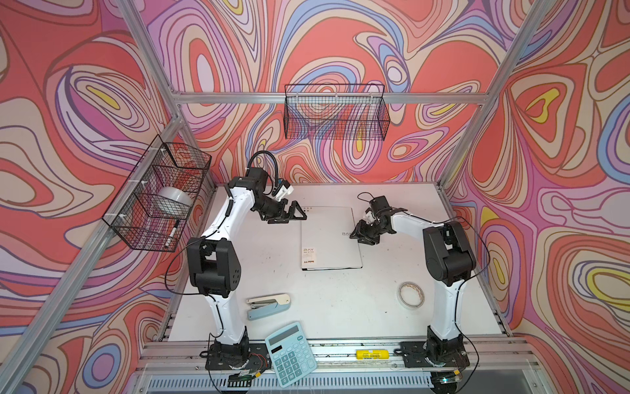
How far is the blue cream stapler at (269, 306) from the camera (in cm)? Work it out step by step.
Physical size ≈ 14.5 cm
Opposite edges: (248, 309), (290, 303)
Apparent size = sqrt((290 - 248)^2 + (309 - 303)^2) = 42 px
Focal length ≈ 240 px
Depth = focal length * physical size / apparent size = 240 * 14.5 / 42 = 82.9 cm
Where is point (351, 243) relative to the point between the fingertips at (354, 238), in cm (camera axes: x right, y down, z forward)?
-1.3, 2.0, -0.3
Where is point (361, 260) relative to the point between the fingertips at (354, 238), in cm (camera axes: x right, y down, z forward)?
2.1, 7.8, -6.0
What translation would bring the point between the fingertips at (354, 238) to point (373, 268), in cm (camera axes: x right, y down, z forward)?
6.6, 10.7, -7.1
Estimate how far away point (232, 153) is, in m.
1.131
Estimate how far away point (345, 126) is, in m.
1.048
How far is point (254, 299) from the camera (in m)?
0.834
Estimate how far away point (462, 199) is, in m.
1.113
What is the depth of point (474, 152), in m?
1.043
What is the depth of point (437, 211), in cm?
113.6
